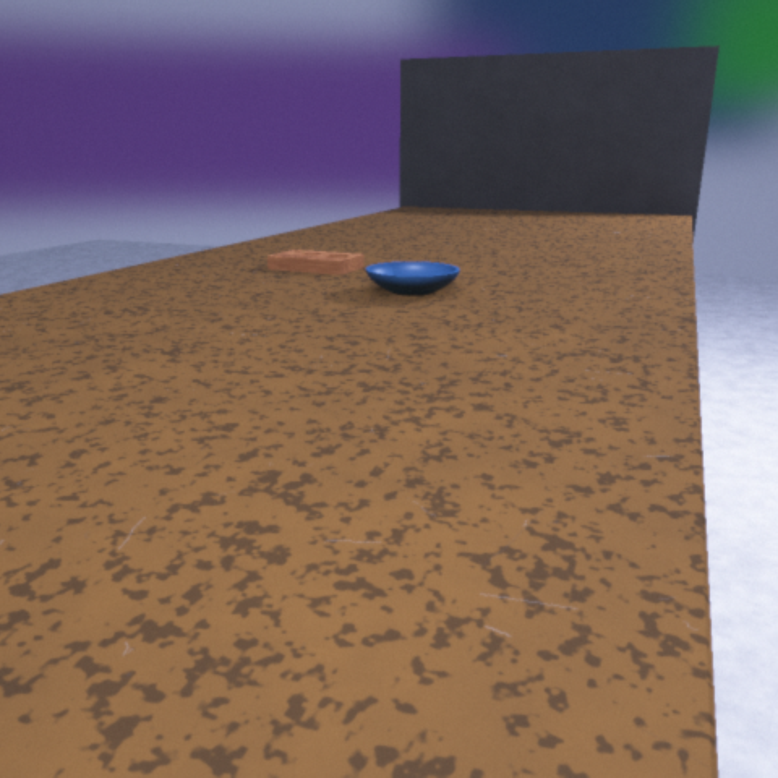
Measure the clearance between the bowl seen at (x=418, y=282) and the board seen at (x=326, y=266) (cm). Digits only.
8

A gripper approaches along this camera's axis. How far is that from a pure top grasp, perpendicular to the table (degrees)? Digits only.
72

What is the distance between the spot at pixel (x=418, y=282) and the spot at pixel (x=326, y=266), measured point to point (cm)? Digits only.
19

